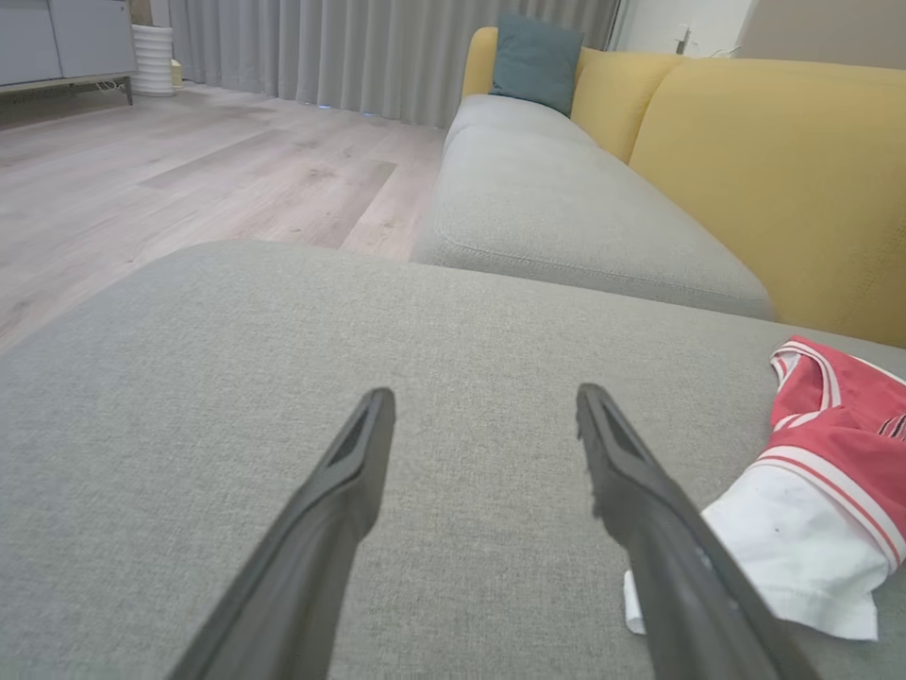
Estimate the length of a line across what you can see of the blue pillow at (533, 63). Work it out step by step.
True span: about 43.7 cm
Edge pixels: (495, 57), (574, 70)
Span in the image = sqrt((574 - 495)^2 + (70 - 57)^2) = 80 px
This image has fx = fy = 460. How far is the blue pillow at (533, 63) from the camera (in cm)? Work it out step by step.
Distance from the camera = focal length * true span / span in the image = 460 * 43.7 / 80 = 251.3 cm
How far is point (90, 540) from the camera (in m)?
0.19
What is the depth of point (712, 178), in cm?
102.0
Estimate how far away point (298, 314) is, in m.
0.35
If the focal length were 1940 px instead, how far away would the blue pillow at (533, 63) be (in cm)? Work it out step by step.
Distance from the camera = focal length * true span / span in the image = 1940 * 43.7 / 80 = 1059.7 cm
